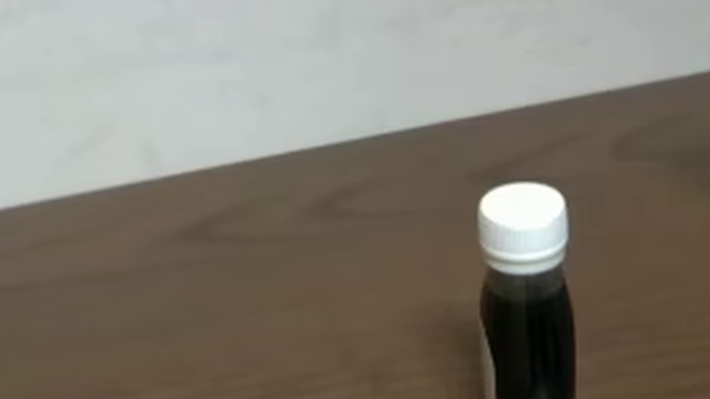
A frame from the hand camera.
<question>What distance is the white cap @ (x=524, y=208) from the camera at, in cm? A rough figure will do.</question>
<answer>Maybe 28 cm.</answer>
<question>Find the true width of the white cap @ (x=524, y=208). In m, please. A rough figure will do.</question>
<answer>I'd put it at 0.03 m.</answer>
